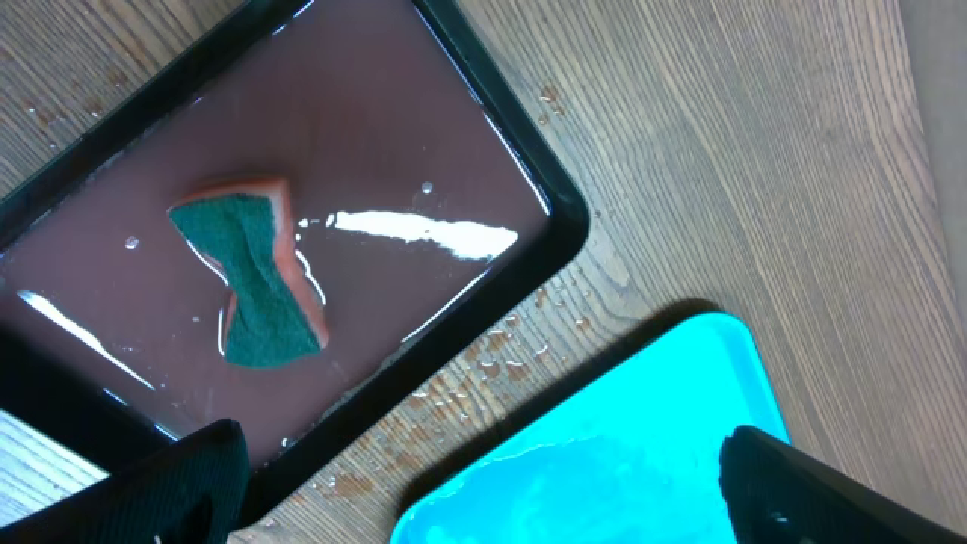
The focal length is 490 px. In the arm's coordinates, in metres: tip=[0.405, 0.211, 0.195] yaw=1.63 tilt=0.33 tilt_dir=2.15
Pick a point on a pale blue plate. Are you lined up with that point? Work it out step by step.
Pale blue plate: pixel (602, 476)
Going straight down, the gripper lands at: (382, 235)
Offset right in the picture: about 0.158 m
Offset up in the picture: about -0.199 m
Picture right, in the arm's axes = (cos(yaw), sin(yaw)) = (cos(1.63), sin(1.63)) = (-0.059, 0.998)
Picture up, in the arm's axes = (-sin(yaw), cos(yaw)) = (-0.998, -0.059)
Move = offset right * picture right + offset up * picture up = 0.158 * (-0.059, 0.998) + (-0.199) * (-0.998, -0.059) = (0.189, 0.169) m
Goal = tip + move = (0.405, 0.211) + (0.189, 0.169) = (0.594, 0.380) m
Length of the move = sqrt(0.189^2 + 0.169^2) = 0.254 m
Lined up (within 0.02 m)? 0.254 >= 0.02, so no
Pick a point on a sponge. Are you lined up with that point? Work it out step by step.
Sponge: pixel (233, 219)
Going straight down, the gripper lands at: (382, 235)
Offset right in the picture: about -0.070 m
Offset up in the picture: about 0.017 m
Picture right, in the arm's axes = (cos(yaw), sin(yaw)) = (cos(1.63), sin(1.63)) = (-0.059, 0.998)
Picture up, in the arm's axes = (-sin(yaw), cos(yaw)) = (-0.998, -0.059)
Move = offset right * picture right + offset up * picture up = -0.070 * (-0.059, 0.998) + 0.017 * (-0.998, -0.059) = (-0.013, -0.071) m
Goal = tip + move = (0.405, 0.211) + (-0.013, -0.071) = (0.392, 0.140) m
Length of the move = sqrt((-0.013)^2 + (-0.071)^2) = 0.072 m
Lined up (within 0.02 m)? 0.072 >= 0.02, so no
